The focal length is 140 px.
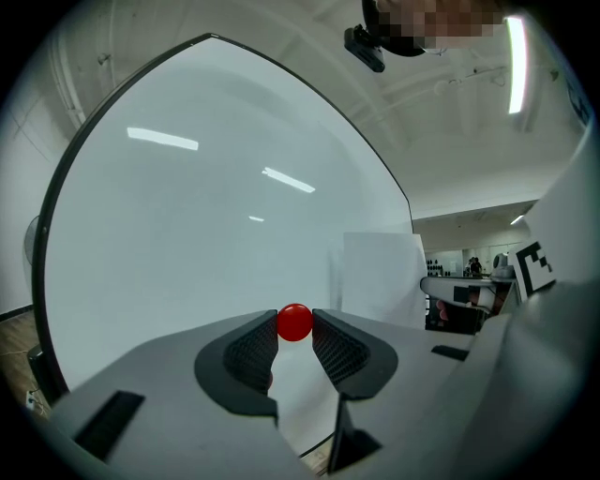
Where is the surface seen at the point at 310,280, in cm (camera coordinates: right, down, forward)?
(1.4, 5.2, 17.5)

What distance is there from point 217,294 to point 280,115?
0.827ft

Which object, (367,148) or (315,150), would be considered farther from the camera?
(367,148)

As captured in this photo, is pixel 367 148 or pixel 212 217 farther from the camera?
pixel 367 148

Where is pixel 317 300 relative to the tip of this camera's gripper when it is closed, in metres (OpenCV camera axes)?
(0.015, 0.027, 0.068)

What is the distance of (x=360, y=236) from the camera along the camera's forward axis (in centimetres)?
18.2

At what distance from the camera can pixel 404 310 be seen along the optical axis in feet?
0.55

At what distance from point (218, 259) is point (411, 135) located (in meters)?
3.39

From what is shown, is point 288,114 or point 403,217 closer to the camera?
point 288,114

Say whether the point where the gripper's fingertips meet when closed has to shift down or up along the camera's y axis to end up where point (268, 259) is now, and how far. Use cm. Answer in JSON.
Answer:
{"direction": "up", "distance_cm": 3.3}

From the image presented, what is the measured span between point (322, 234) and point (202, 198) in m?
0.15

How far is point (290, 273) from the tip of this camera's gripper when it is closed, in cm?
5.3

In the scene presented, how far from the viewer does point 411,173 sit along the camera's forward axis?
2527 millimetres

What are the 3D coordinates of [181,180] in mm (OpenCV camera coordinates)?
(-102, -51, 96)

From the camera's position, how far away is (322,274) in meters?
0.19

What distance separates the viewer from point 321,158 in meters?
0.22

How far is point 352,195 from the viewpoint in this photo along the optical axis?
27.2 cm

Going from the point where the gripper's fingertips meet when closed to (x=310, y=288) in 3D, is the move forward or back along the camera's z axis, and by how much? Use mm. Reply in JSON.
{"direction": "forward", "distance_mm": 64}

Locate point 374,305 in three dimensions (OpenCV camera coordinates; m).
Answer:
(0.104, 0.091, 0.173)

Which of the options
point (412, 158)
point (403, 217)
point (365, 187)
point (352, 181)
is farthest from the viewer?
point (412, 158)

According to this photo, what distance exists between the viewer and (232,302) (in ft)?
0.37

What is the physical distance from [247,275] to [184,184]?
0.10 metres

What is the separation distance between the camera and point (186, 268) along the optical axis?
0.09 meters

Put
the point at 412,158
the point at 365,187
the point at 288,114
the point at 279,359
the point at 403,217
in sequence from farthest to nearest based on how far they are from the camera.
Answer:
the point at 412,158 → the point at 403,217 → the point at 365,187 → the point at 288,114 → the point at 279,359

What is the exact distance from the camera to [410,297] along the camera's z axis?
171 mm

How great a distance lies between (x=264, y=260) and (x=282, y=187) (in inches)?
3.51
